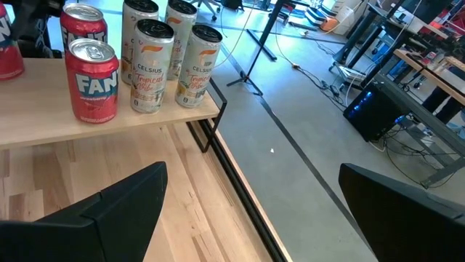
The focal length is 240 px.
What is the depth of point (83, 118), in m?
0.365
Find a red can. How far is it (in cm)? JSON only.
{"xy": [83, 22], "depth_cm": 35.8}
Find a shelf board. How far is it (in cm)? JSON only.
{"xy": [39, 122], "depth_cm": 35.0}
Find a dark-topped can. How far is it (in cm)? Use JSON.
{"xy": [138, 13], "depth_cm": 36.9}
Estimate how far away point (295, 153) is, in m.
2.081
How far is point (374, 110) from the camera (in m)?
2.564
